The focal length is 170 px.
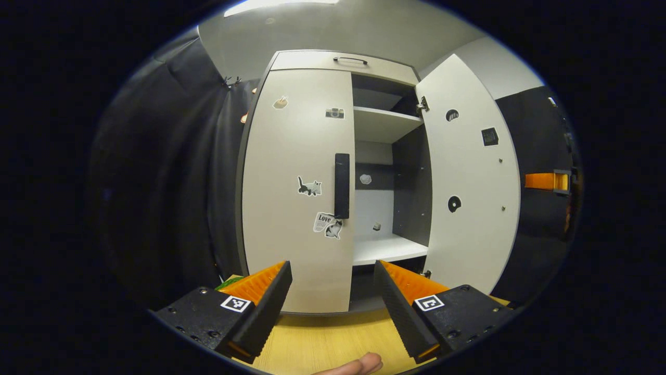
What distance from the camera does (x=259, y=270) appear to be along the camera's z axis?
0.328 m

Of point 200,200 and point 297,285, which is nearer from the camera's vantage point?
point 297,285

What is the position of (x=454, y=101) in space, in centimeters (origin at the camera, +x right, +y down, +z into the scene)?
(29.7, -24.4, 26.5)

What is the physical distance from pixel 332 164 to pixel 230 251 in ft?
2.584

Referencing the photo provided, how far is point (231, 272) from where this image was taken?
2.319 ft

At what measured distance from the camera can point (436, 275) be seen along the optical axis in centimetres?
33.2

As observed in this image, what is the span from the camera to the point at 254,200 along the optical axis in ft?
1.089

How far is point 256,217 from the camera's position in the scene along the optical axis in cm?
33.2

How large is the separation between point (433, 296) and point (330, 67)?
59.0 cm

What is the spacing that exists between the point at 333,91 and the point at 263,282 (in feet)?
1.523

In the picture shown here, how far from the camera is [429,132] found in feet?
1.307

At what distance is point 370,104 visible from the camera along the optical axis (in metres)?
0.610

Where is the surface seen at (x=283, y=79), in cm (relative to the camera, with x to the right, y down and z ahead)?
(-13.8, -35.0, 35.7)

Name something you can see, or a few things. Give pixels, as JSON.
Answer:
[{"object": "desk", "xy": [333, 344]}]

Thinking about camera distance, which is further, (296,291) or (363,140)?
(363,140)

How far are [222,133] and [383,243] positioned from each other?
0.991 meters

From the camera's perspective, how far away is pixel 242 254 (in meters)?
0.323
